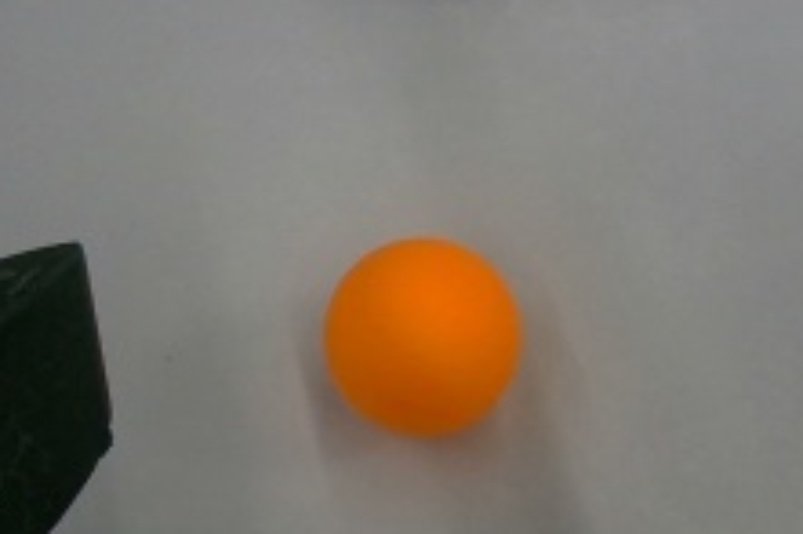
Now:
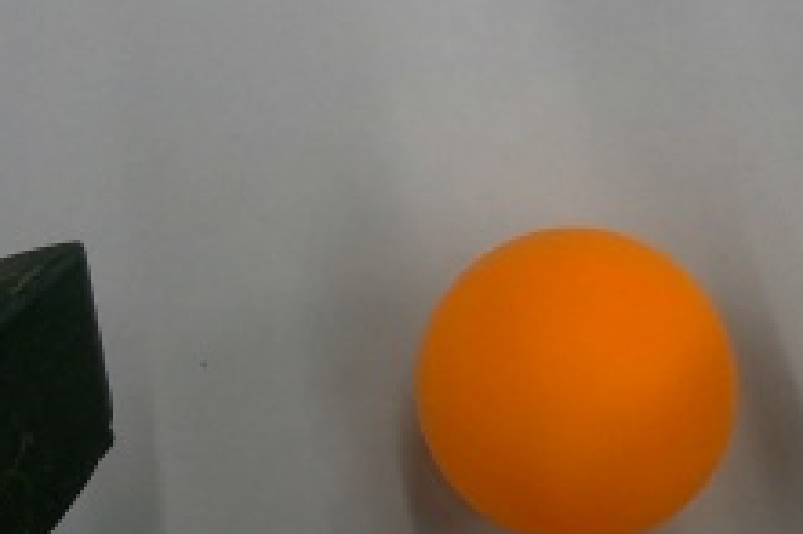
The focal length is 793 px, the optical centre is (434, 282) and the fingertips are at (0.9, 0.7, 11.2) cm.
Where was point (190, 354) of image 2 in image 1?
[157, 351]
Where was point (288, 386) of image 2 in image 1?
[231, 373]
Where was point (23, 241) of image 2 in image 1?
[24, 247]
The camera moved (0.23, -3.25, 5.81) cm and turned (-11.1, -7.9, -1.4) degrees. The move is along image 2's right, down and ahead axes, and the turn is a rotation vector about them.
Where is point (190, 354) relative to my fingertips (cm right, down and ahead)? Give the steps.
Match in image 1: (157, 351)
Lens distortion: small
Without the rotation = (157, 351) rotated by (11.1, 7.9, 1.4) degrees = (275, 192)
Parallax in y = 192 - 354 = -162 px
Pixels from centre = 192 - 282 = -90 px
Depth = (focal length × move down - pixels from centre × move ahead) / parallax = (793 × (-3.25) - (-90) × 5.81) / (-162) = (-2577.25 - (-522.9)) / (-162) = -2054.35 / (-162) = 12.7 cm
Right of the camera = (x - centre x) × depth / focal length = (190 - 434) × 12.7 / 793 = -3.9 cm
Down from the camera = (y - centre y) × depth / focal length = (354 - 282) × 12.7 / 793 = 1.2 cm
Offset = (right, down, depth) - fingertips = (-3.9, 1.2, 12.7) - (0.9, 0.7, 11.2) = (-4.8, 0.5, 1.5) cm
Between the fingers? maybe
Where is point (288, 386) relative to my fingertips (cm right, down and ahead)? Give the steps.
Match in image 1: (231, 373)
Lens distortion: small
Without the rotation = (231, 373) rotated by (11.1, 7.9, 1.4) degrees = (345, 215)
Parallax in y = 215 - 386 = -171 px
Pixels from centre = 215 - 282 = -67 px
Depth = (focal length × move down - pixels from centre × move ahead) / parallax = (793 × (-3.25) - (-67) × 5.81) / (-171) = (-2577.25 - (-389.27)) / (-171) = -2187.98 / (-171) = 12.8 cm
Right of the camera = (x - centre x) × depth / focal length = (288 - 434) × 12.8 / 793 = -2.4 cm
Down from the camera = (y - centre y) × depth / focal length = (386 - 282) × 12.8 / 793 = 1.7 cm
Offset = (right, down, depth) - fingertips = (-2.4, 1.7, 12.8) - (0.9, 0.7, 11.2) = (-3.3, 1.0, 1.6) cm
Between the fingers? maybe
